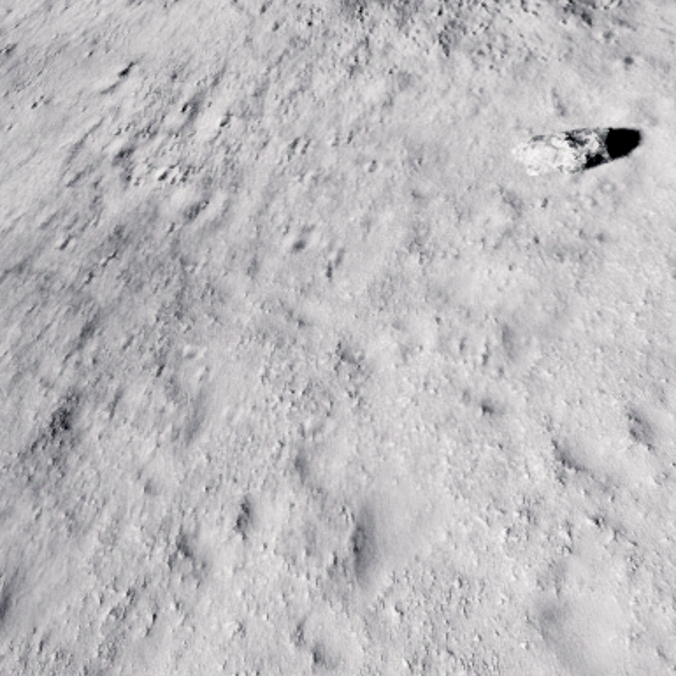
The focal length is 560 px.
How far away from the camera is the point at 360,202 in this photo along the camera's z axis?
43.3 feet

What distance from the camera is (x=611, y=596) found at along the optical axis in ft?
23.1

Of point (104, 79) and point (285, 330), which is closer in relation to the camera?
point (285, 330)

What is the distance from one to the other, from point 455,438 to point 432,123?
897cm

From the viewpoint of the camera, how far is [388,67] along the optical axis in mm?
16467

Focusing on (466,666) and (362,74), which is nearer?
(466,666)

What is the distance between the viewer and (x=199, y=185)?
15.4 meters

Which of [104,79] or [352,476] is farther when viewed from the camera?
[104,79]

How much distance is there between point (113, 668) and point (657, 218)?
11.5 m

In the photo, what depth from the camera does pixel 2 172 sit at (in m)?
18.0

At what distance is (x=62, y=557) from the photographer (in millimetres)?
9573

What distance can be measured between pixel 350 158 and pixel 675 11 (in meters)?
9.28

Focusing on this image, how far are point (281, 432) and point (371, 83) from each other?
11358mm

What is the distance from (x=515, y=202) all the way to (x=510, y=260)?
177 centimetres

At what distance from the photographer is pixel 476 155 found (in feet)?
43.1

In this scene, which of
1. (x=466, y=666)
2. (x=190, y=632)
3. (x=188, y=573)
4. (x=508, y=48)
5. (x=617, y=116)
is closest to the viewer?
(x=466, y=666)

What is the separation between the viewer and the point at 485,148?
13.2 meters

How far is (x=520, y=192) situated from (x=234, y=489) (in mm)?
8362

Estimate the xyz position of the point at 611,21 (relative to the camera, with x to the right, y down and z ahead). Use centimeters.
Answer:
(743, -862, 1470)

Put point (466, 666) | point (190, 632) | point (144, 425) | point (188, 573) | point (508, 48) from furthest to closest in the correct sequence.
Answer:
point (508, 48), point (144, 425), point (188, 573), point (190, 632), point (466, 666)

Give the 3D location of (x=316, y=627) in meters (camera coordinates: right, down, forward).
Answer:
(-0.30, 3.74, 7.85)

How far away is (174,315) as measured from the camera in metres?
12.7

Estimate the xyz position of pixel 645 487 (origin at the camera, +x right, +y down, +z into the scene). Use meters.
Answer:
(3.93, 1.86, 7.66)
